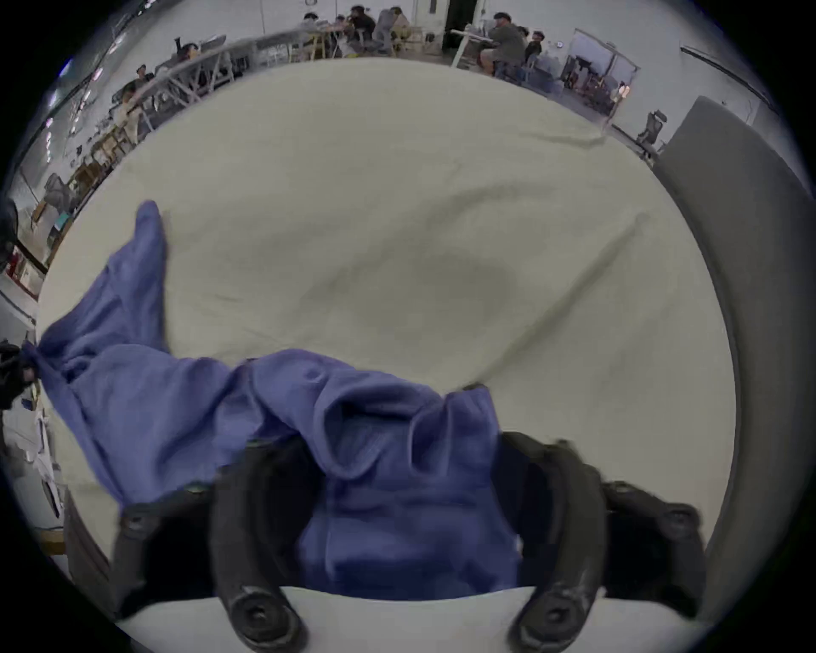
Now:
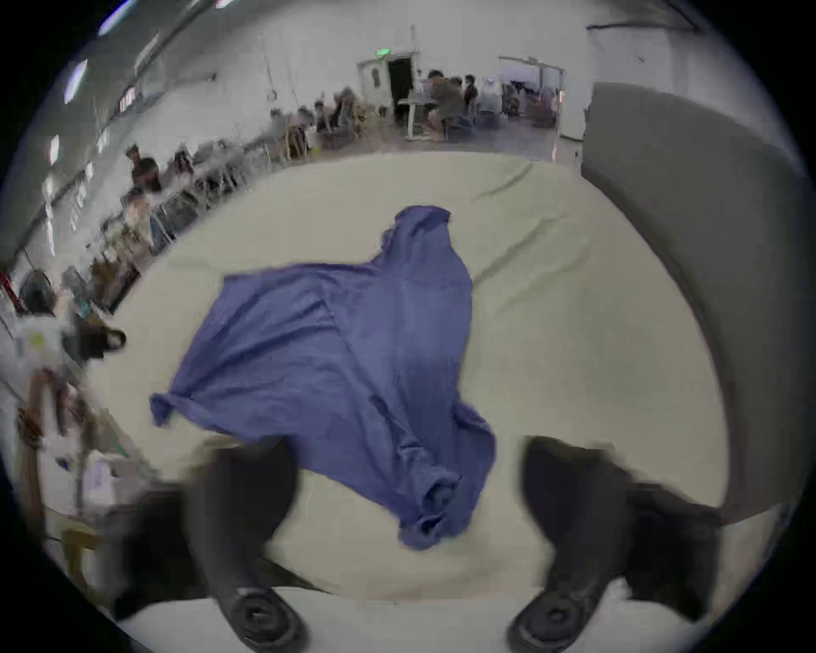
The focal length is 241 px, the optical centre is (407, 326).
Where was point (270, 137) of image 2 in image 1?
[292, 35]
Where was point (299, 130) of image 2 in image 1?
[332, 37]
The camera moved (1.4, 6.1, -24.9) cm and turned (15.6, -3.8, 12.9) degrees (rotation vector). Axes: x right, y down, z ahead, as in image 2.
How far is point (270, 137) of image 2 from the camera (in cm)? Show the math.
Same point in image 1: (292, 35)
Lens distortion: too large to triangulate
Depth ≈ 174.1 cm
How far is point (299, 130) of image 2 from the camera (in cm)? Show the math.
Same point in image 1: (332, 37)
Lens distortion: too large to triangulate
Depth ≈ 338.1 cm
